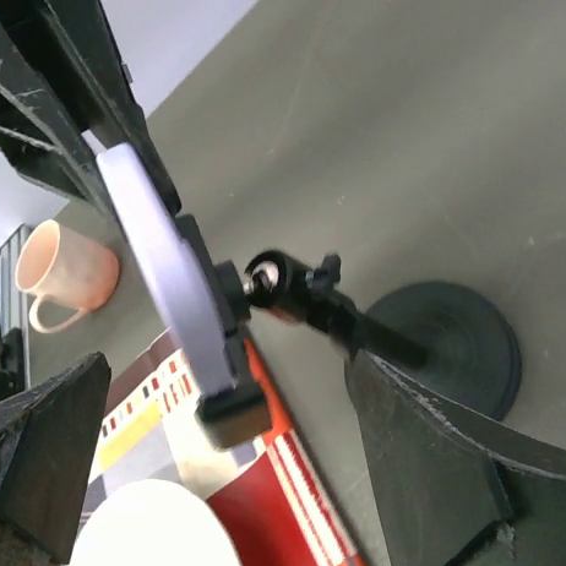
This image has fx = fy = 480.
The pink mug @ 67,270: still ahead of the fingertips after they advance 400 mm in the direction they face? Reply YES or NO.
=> NO
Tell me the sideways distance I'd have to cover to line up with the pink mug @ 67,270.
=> 189 mm to the left
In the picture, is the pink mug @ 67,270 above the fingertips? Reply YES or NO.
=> YES
